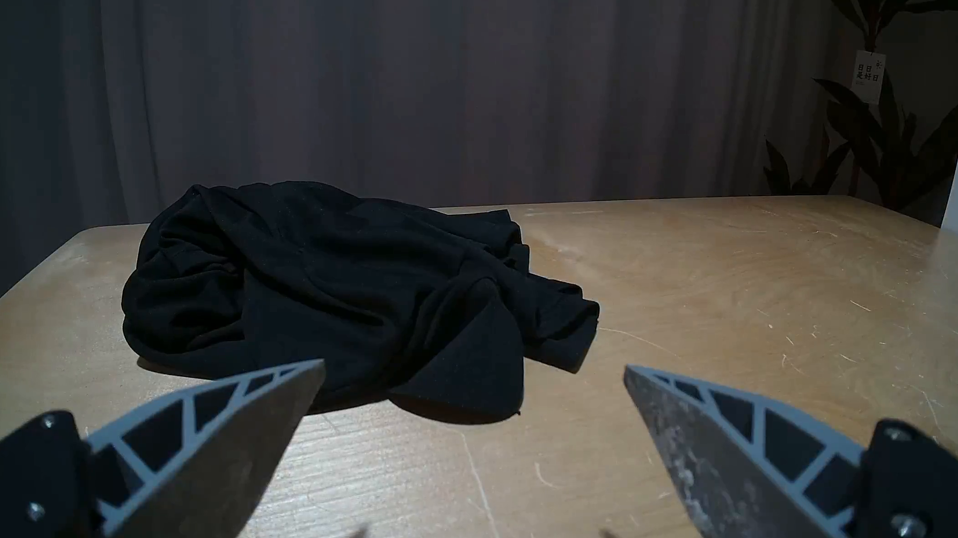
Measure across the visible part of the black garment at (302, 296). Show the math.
True span ≈ 27.4 cm
Opposite edges: (133, 271), (593, 339)
Apparent span = √((593 − 133)² + (339 − 271)²) = 465 px
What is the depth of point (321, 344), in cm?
22.0
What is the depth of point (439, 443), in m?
0.194
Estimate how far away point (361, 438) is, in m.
0.194
